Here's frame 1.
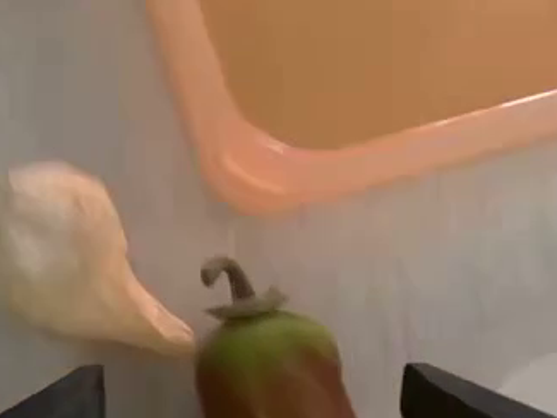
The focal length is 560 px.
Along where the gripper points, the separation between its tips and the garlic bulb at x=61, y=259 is 3.3 centimeters.
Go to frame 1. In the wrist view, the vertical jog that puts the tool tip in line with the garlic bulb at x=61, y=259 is 1.6 centimeters up.
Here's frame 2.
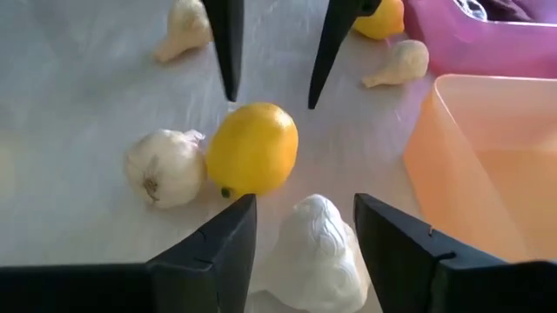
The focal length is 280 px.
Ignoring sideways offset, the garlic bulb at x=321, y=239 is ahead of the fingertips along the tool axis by 1.0 centimeters.
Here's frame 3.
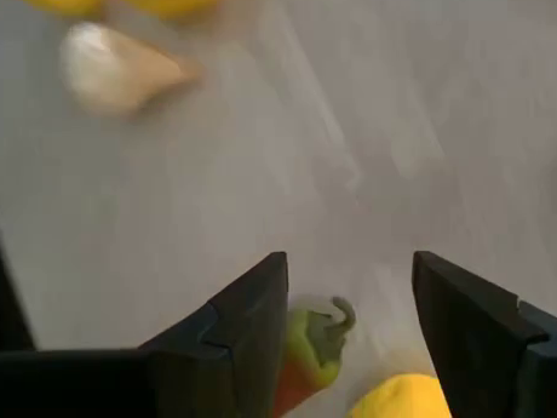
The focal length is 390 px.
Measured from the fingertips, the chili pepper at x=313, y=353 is 10.0 centimeters away.
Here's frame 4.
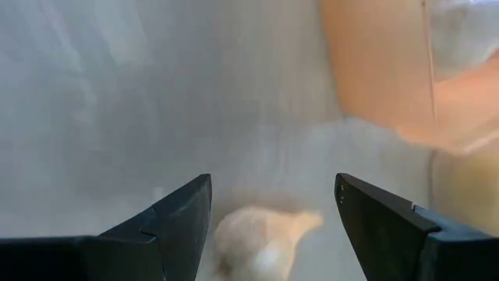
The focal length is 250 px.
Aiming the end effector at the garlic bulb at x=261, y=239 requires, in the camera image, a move down.
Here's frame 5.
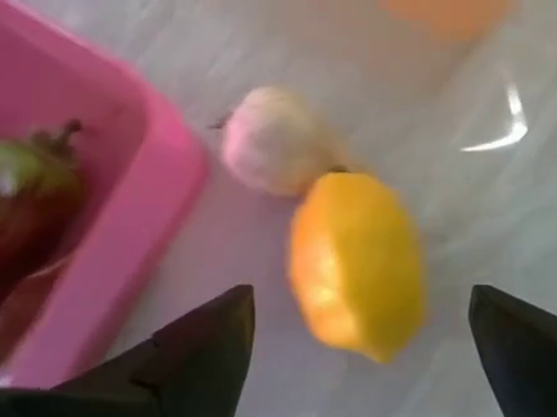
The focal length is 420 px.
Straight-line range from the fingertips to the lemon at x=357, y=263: 2.1 centimeters.
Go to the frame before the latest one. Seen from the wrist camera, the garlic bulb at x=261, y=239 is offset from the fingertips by 0.6 centimeters left.
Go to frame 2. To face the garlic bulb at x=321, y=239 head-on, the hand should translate 0.6 centimeters right and 2.4 centimeters down.
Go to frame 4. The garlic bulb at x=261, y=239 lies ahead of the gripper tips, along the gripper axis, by 2.5 centimeters.
